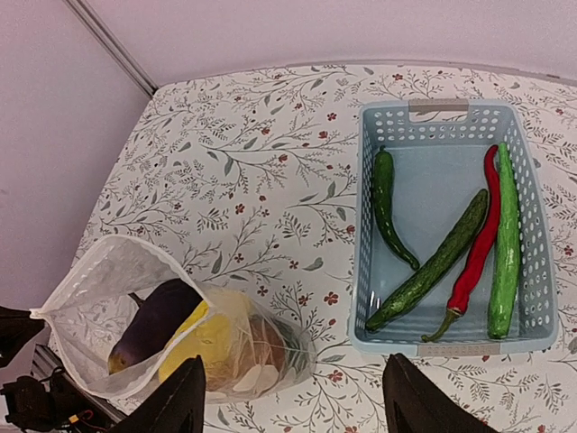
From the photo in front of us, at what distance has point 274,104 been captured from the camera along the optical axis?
1.793ft

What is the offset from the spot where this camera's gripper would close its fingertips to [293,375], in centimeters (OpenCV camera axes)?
(0.3, 11.8, 20.3)

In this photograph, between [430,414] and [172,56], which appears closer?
[430,414]

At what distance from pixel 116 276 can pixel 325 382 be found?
25.7 centimetres

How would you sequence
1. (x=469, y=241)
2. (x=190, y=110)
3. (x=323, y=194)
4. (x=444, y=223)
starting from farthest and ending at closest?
(x=190, y=110) > (x=323, y=194) > (x=444, y=223) > (x=469, y=241)

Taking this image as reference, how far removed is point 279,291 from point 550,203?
393mm

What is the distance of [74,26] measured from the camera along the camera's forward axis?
50.9cm

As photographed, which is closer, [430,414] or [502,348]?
[430,414]

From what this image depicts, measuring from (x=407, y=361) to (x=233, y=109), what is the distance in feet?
1.89

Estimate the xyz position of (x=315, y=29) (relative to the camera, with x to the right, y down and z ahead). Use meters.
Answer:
(0.049, -0.346, 0.503)

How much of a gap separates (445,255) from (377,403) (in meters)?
0.19

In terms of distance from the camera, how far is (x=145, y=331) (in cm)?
24.0

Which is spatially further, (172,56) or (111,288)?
(172,56)

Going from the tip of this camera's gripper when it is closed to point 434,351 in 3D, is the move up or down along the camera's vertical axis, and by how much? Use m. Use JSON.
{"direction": "down", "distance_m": 0.069}

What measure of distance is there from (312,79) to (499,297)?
477 millimetres

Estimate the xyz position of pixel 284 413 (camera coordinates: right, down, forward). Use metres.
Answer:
(-0.007, 0.242, 0.320)

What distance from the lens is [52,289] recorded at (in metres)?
0.54

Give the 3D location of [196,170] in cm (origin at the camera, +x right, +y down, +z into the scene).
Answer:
(-16.7, -7.9, 53.5)

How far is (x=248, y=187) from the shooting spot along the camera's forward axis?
1.577 feet

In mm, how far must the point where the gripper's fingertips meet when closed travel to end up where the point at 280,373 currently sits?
199

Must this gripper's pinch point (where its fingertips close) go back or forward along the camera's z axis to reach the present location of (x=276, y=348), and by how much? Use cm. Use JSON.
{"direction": "forward", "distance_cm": 16.7}

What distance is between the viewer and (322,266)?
38.8 centimetres

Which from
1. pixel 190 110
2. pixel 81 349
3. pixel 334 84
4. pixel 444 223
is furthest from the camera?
pixel 190 110

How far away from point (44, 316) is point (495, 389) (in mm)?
466

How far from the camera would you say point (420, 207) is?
0.37 m

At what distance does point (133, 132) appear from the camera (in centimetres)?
67.4

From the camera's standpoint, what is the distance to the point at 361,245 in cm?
30.4
